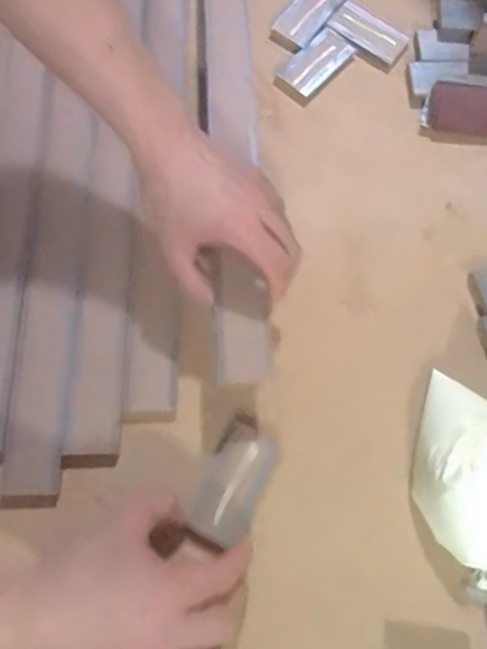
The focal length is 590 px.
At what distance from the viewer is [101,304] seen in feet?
1.55

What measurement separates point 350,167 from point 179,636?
0.39 m

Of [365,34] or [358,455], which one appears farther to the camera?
[365,34]

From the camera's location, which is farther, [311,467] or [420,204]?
[420,204]

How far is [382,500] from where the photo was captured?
0.46 meters

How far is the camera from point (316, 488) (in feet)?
1.52

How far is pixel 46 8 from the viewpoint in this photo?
361 mm

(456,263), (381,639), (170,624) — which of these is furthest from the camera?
(456,263)

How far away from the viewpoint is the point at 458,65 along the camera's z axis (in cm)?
53.6

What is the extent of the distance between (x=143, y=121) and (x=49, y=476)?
26.0 centimetres

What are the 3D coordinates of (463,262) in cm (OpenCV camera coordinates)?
(19.5, -5.5, 50.3)

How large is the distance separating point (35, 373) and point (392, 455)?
0.925 feet

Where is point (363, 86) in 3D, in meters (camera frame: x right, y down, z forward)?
(0.118, -0.234, 0.547)

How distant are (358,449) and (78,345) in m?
0.23

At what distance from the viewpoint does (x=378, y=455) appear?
0.47m

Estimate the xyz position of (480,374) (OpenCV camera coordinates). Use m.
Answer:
(0.197, 0.041, 0.481)

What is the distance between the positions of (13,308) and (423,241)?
349mm

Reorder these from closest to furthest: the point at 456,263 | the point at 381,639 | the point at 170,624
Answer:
the point at 170,624
the point at 381,639
the point at 456,263

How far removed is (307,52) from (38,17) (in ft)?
0.91

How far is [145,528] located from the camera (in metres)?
0.41

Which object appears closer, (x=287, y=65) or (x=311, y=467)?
(x=311, y=467)

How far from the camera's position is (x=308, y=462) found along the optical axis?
469 mm

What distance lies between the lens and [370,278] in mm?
509
